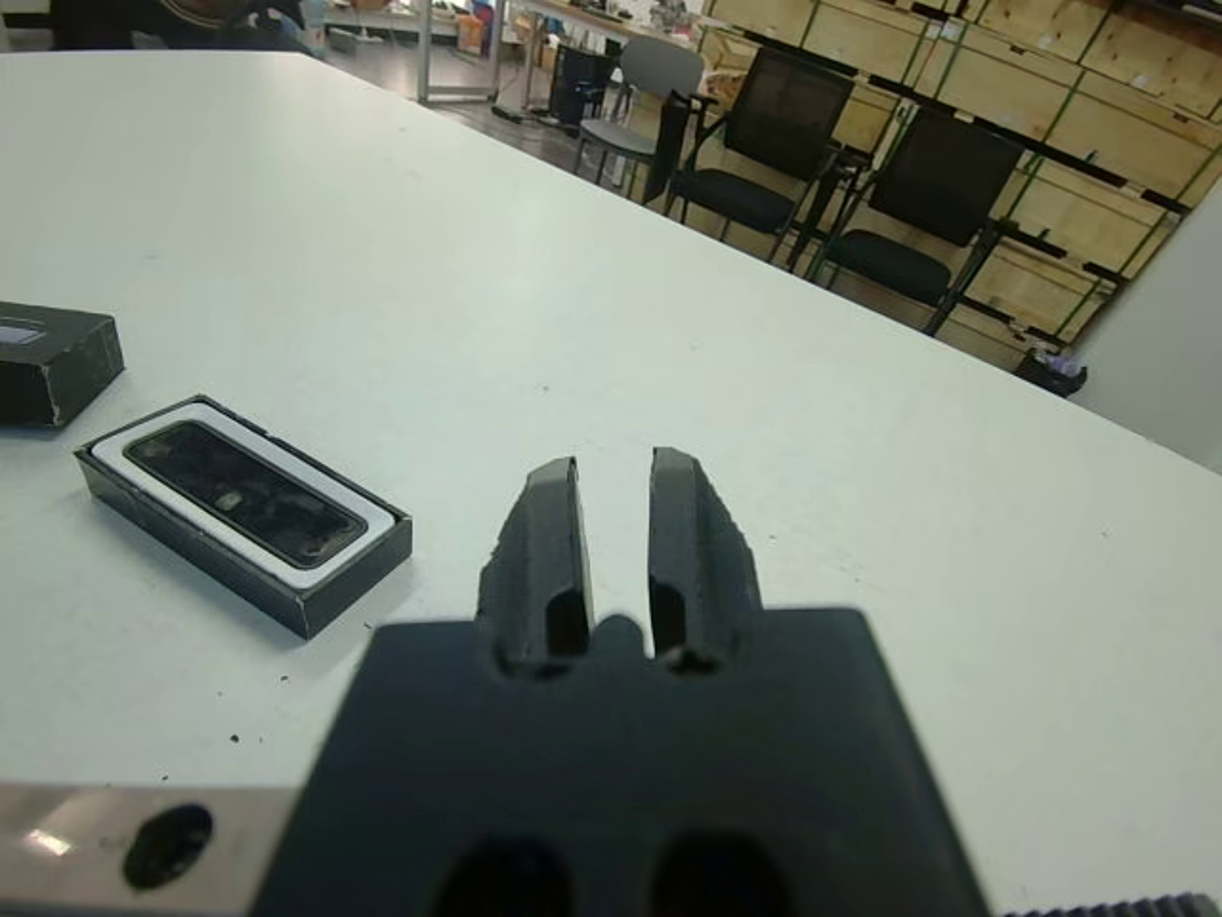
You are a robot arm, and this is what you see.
Can you estimate how wide the box @ <289, 572> actually is (inches)? -> 2.1in.
What is the longest measurement of the box @ <289, 572> (inches)? -> 4.3in.
What's the depth of the box @ <289, 572> in this frame (inches)? -> 7.0in.
